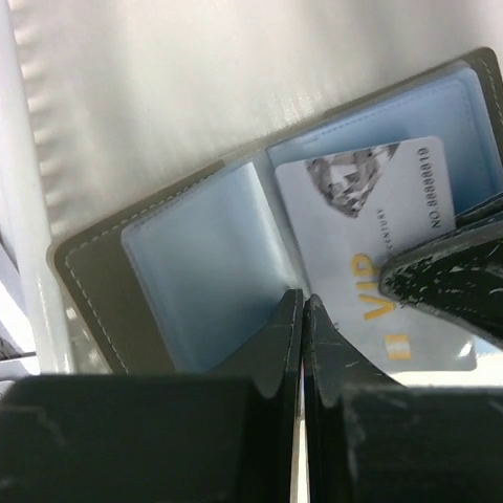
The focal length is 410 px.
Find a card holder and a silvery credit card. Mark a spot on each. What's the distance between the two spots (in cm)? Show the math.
Card holder: at (143, 306), depth: about 14.0 cm
Silvery credit card: at (364, 204), depth: about 13.5 cm
Gap in the image plane: about 8.2 cm
Depth gap = 14.0 - 13.5 = 0.5 cm
Straight-line distance = sqrt(gap in the image plane^2 + depth gap^2) = sqrt(8.2^2 + 0.5^2) = 8.2 cm
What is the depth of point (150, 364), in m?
0.142
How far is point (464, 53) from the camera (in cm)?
15.7
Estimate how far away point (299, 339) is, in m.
0.100
